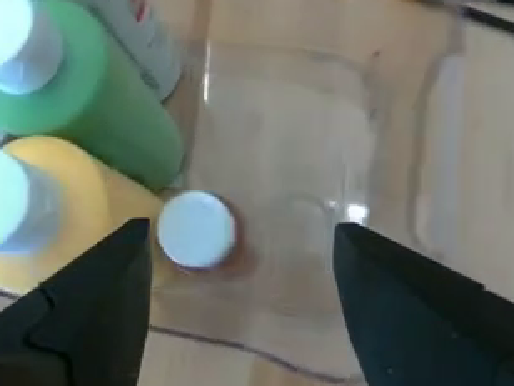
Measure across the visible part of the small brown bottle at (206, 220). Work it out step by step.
Real span ≈ 2.8 cm
Opposite edges: (201, 272), (210, 192)
Span in the image = √((210 − 201)² + (272 − 192)²) = 81 px
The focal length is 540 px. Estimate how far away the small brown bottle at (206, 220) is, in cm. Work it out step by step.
Distance from the camera = focal length × real span / span in the image = 540 × 2.8 / 81 = 18.7 cm
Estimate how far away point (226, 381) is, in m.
0.277
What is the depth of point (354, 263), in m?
0.094
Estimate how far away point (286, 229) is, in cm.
29.0
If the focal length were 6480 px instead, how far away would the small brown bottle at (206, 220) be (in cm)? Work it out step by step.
Distance from the camera = focal length × real span / span in the image = 6480 × 2.8 / 81 = 224.0 cm
